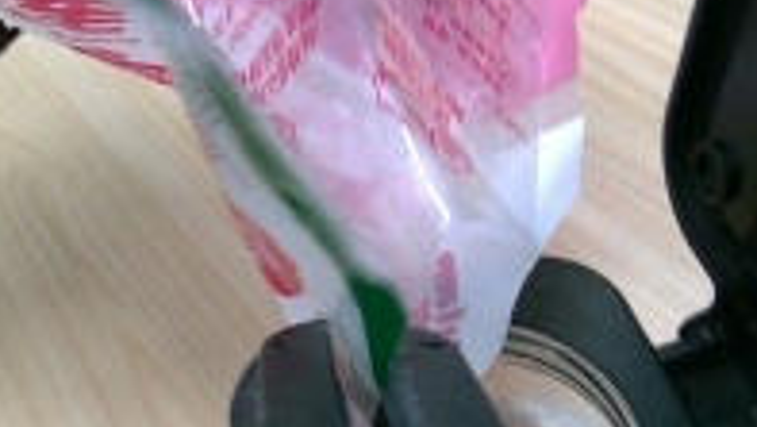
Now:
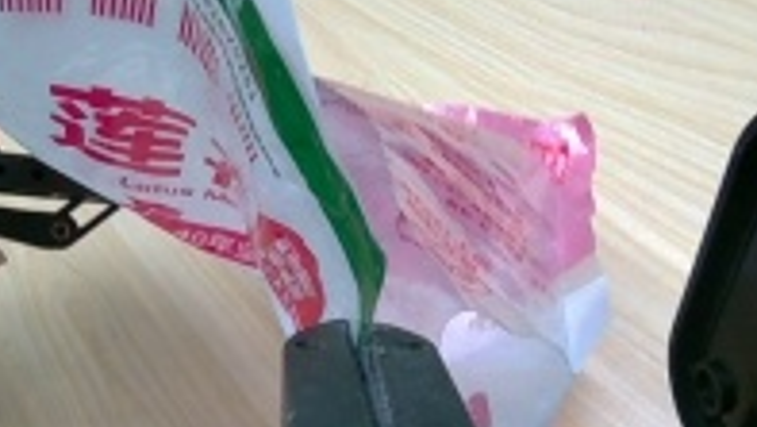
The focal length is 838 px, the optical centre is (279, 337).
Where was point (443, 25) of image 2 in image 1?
out of view
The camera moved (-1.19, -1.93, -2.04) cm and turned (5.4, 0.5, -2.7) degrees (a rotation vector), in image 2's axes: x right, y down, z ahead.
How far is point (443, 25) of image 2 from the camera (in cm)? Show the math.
In image 1: out of view, so can't triangulate
Estimated depth ≈ 43.3 cm
